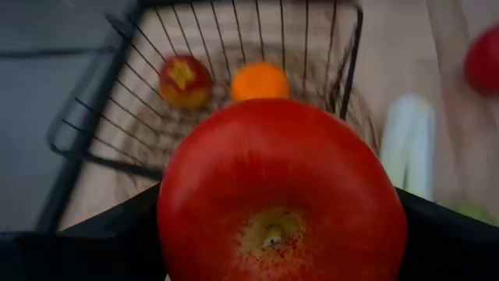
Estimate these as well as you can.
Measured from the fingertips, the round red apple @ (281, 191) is 0.047 metres away.
